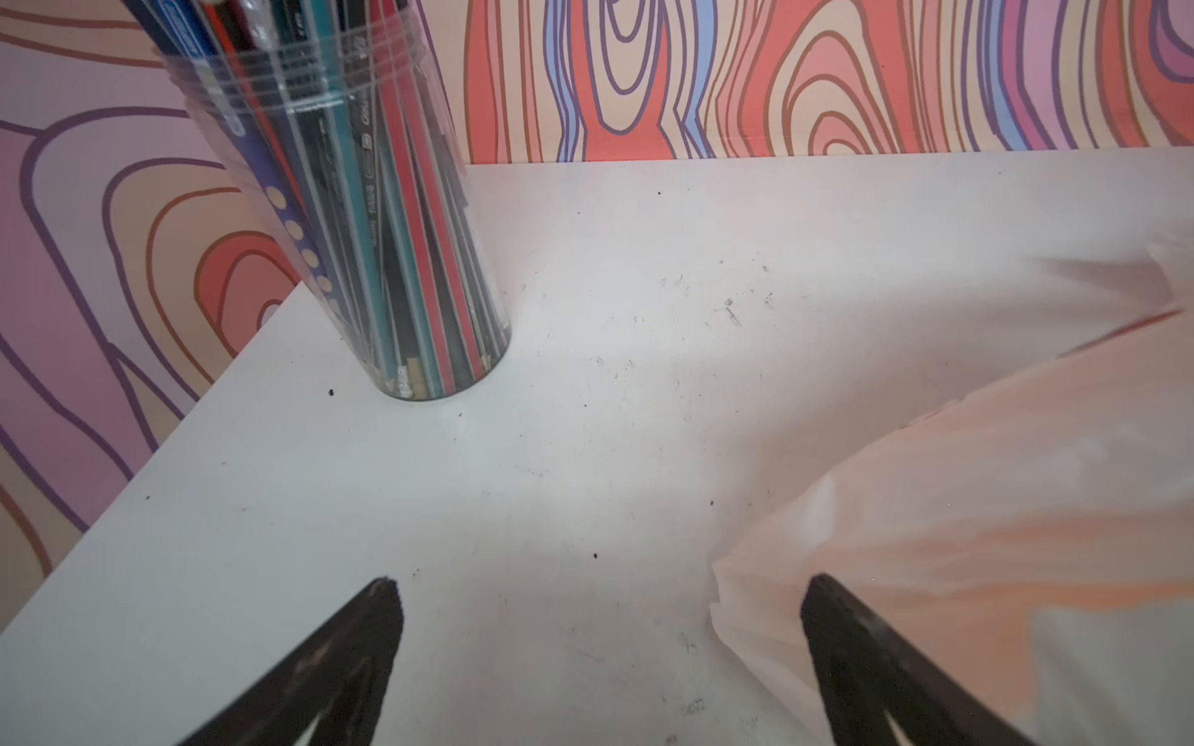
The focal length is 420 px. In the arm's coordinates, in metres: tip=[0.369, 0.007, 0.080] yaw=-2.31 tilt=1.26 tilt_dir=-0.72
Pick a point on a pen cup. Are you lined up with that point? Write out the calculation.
Pen cup: pixel (325, 120)
Going straight down, the gripper lands at: (607, 674)
Error right in the picture ≈ -0.081 m
Error up in the picture ≈ 0.109 m
Picture right, in the arm's axes = (cos(yaw), sin(yaw)) = (cos(-2.31), sin(-2.31)) = (-0.674, -0.739)
Picture up, in the arm's axes = (-sin(yaw), cos(yaw)) = (0.739, -0.674)
Move = error right × picture right + error up × picture up = -0.081 × (-0.674, -0.739) + 0.109 × (0.739, -0.674) = (0.135, -0.014) m
Target = tip + move = (0.369, 0.007) + (0.135, -0.014) = (0.504, -0.007) m
Distance to move = √(0.135² + (-0.014)²) = 0.136 m
Lined up (within 0.02 m)? 0.136 ≥ 0.02, so no
